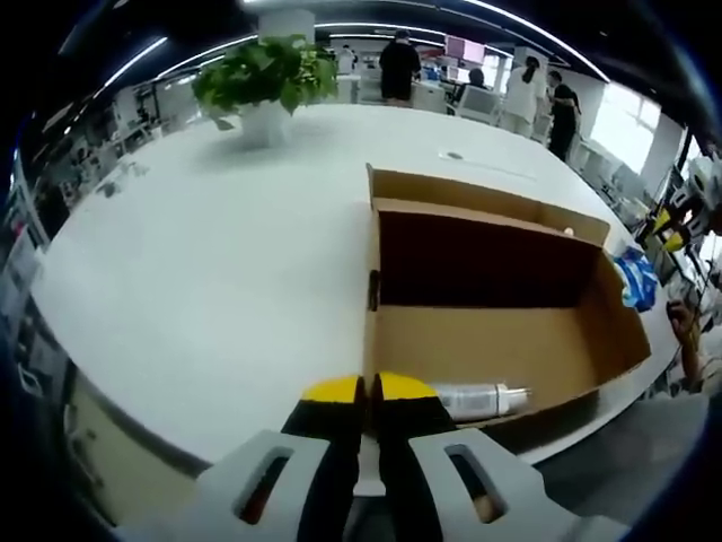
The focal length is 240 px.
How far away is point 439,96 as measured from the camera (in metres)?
2.32

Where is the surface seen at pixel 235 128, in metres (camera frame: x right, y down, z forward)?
(-0.510, -0.533, 0.677)

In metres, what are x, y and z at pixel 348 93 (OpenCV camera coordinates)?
(-0.274, -2.196, 2.371)

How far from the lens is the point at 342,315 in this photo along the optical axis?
223mm

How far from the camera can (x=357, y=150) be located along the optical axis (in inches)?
19.29

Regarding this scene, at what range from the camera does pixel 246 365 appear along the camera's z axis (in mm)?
181

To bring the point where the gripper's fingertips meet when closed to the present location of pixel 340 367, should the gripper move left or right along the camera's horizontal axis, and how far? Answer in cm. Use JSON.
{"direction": "left", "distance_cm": 2.3}

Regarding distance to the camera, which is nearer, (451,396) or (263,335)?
(451,396)

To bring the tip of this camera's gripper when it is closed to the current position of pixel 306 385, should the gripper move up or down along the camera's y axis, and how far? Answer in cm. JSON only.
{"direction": "down", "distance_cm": 4.7}

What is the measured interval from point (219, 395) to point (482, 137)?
3.214 feet

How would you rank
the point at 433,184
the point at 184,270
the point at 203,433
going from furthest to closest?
the point at 433,184 → the point at 184,270 → the point at 203,433

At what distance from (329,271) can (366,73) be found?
331.2 centimetres

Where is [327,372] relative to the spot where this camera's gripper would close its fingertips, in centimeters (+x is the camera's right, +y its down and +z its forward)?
(-3.3, 3.7, 6.2)

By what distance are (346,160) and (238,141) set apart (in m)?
0.40

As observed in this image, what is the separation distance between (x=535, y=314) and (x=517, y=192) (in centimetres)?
33.3

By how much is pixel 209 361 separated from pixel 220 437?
0.244ft

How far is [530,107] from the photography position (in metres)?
1.66

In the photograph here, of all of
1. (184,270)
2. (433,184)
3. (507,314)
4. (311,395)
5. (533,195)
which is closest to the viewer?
(311,395)

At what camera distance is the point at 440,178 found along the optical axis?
31.6 centimetres

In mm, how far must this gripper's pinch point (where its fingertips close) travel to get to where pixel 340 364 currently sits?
78

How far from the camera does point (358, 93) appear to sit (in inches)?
97.79

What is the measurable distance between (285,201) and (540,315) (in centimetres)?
38.5

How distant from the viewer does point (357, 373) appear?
0.19 meters

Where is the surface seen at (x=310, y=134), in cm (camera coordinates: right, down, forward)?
(-16.3, -36.9, 56.6)

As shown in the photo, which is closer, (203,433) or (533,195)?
(203,433)

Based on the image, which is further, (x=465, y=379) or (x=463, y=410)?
(x=465, y=379)

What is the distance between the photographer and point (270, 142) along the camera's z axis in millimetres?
505
